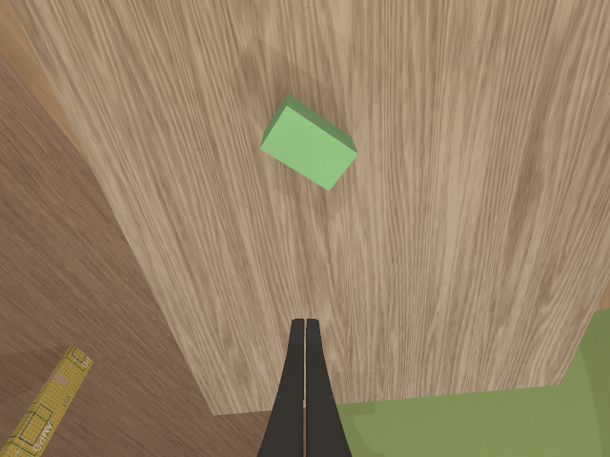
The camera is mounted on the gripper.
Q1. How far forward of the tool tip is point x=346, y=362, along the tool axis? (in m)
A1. It's 0.139 m.

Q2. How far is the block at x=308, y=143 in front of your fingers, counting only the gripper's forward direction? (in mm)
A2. 107 mm along the approach axis.

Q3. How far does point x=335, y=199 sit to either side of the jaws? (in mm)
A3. From here, 23 mm right.

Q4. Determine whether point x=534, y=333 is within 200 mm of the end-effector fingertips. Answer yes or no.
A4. No

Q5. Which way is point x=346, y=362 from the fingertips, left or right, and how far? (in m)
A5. 0.043 m right, more or less.

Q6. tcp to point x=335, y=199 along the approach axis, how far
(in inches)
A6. 5.5 in.

